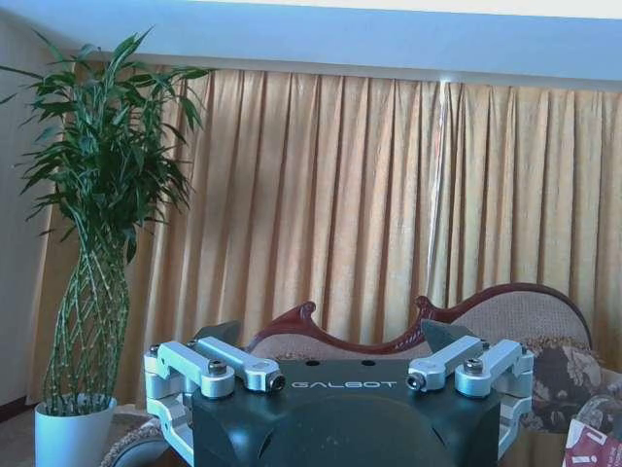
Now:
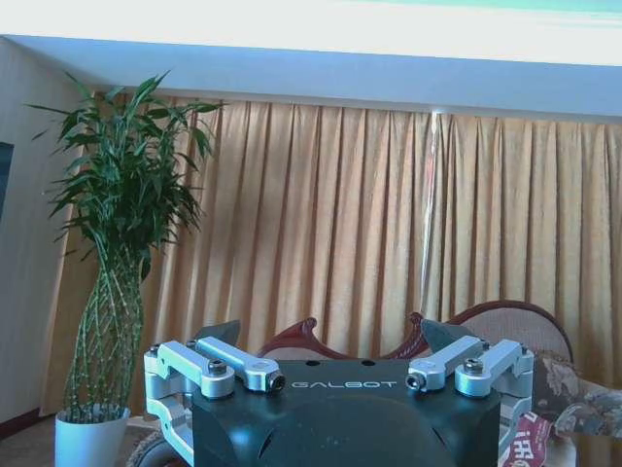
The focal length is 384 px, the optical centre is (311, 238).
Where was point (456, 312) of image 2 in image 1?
[464, 297]
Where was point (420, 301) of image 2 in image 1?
[426, 283]
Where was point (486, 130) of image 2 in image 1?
[498, 101]
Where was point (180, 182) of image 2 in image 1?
[166, 156]
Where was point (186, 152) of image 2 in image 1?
[175, 124]
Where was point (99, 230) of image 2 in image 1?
[77, 207]
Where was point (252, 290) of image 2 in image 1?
[247, 272]
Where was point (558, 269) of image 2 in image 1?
[573, 250]
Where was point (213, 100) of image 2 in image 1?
[203, 67]
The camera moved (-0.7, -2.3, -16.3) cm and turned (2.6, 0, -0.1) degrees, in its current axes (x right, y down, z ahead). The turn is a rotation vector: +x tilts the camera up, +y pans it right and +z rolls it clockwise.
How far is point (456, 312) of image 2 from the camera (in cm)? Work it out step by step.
In image 1: (464, 297)
Lens distortion: small
Without the rotation = (464, 297) rotated by (-2.6, 0, 0.1) degrees = (465, 315)
Parallax in x = 465 - 456 = 9 px, too small to triangulate
Estimated depth ≈ 255.2 cm
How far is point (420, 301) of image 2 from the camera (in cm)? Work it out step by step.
In image 1: (426, 283)
Lens distortion: small
Without the rotation = (426, 283) rotated by (-2.6, 0, 0.1) degrees = (427, 301)
Parallax in x = 427 - 420 = 7 px, too small to triangulate
Estimated depth ≈ 254.4 cm
